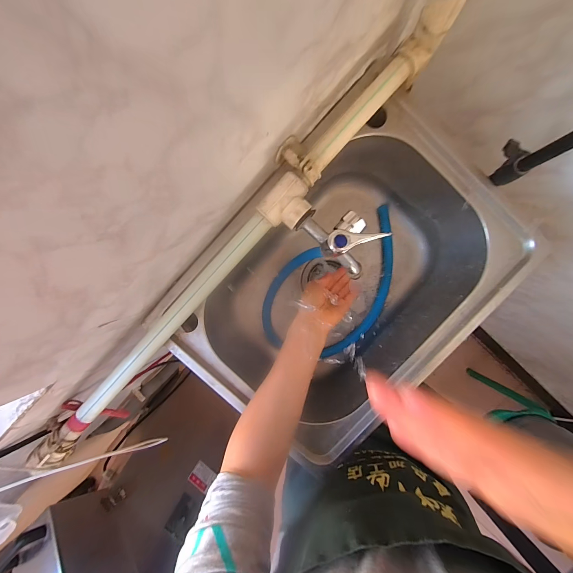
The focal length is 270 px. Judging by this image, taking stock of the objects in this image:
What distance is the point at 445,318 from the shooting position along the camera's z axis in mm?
395

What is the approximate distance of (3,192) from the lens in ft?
0.412

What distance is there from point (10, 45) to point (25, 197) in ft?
0.212

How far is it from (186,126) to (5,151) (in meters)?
0.096

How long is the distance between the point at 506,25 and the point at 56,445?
2.538 ft

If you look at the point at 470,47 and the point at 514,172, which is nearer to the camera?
the point at 514,172

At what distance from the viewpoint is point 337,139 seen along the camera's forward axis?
327mm

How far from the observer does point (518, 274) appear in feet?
1.234

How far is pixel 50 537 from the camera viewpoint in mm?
534

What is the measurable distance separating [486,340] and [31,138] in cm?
147.7

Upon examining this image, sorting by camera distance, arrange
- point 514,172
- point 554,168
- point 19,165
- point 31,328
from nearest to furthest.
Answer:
1. point 19,165
2. point 31,328
3. point 514,172
4. point 554,168

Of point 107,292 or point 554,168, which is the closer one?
point 107,292

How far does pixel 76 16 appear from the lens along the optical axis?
0.331 ft

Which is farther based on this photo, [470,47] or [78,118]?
[470,47]

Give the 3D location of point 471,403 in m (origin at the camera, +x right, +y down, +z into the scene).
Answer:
(0.770, 0.487, 1.110)

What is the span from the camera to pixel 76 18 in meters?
0.101

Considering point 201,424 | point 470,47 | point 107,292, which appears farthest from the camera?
point 201,424

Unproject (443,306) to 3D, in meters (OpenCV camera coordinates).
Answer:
(0.242, 0.032, 0.418)

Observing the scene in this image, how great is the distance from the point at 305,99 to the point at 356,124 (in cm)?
7.7

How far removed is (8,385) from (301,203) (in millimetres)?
326

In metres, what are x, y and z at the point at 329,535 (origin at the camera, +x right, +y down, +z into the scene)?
(0.034, 0.200, 0.213)

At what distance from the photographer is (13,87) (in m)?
0.103

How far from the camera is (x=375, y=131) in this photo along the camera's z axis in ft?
1.246
